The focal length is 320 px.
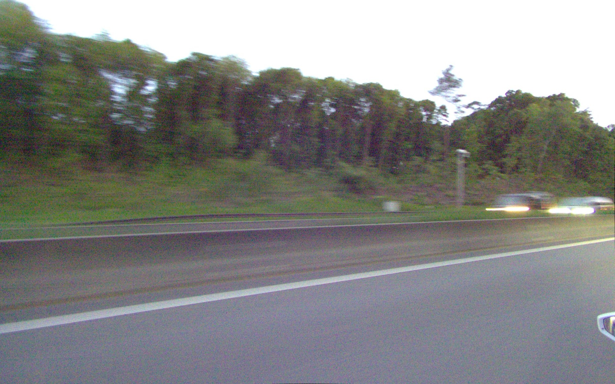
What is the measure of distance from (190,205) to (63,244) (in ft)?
78.9

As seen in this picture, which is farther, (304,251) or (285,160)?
(285,160)

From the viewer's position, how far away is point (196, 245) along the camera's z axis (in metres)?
5.14

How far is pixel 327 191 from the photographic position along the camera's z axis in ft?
126

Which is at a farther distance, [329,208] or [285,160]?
[285,160]

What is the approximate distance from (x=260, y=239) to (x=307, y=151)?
2837 inches

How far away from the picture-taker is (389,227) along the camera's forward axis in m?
7.40

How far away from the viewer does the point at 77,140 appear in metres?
47.8

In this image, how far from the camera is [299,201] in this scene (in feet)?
108

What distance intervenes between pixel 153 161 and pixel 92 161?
9.19m

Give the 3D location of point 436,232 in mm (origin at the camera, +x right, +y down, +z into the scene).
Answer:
(3306, 966, 8222)

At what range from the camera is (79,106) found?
148 feet

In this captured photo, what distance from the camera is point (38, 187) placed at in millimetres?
40529

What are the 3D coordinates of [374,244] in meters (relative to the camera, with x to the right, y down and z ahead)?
(1.46, 1.10, 7.13)

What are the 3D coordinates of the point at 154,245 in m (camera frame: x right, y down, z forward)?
(-2.40, 0.76, 4.86)

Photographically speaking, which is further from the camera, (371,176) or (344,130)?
(344,130)

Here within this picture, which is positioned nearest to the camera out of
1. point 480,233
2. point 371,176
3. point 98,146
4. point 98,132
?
point 480,233

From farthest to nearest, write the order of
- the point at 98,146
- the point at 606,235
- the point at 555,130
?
1. the point at 555,130
2. the point at 98,146
3. the point at 606,235

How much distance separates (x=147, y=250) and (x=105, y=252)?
21.2 inches

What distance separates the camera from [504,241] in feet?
31.7

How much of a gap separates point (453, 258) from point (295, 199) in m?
26.5

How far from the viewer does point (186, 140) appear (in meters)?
55.6

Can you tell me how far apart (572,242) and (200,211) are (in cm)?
2392
